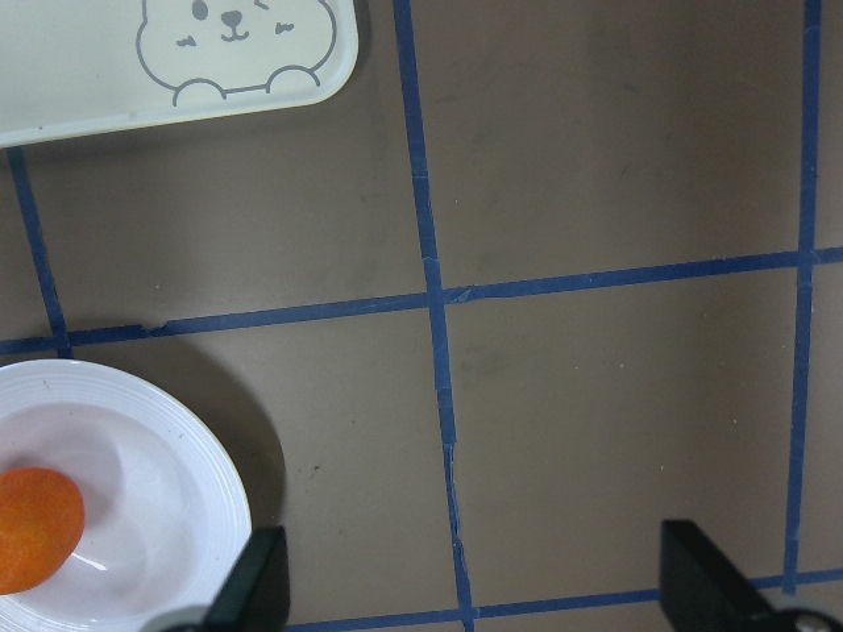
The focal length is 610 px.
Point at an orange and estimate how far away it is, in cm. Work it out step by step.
Pixel: (42, 507)
Edge pixels: (42, 469), (42, 582)
Apparent size = 582 - 469 = 113 px
Physical size ≈ 7.0 cm
Distance from the camera = focal length · physical size / apparent size = 610 · 7.0 / 113 = 37.8 cm
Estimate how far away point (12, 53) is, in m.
0.356
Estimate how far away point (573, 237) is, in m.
0.386
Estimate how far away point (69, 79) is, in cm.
35.9
